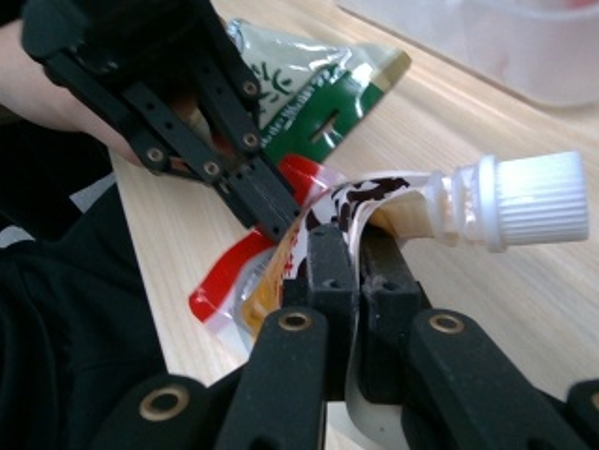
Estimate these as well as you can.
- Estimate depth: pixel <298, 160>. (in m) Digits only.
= 0.201
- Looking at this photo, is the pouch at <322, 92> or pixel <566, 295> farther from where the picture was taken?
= pouch at <322, 92>
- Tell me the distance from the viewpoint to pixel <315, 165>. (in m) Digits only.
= 0.199
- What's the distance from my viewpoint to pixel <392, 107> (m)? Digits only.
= 0.215
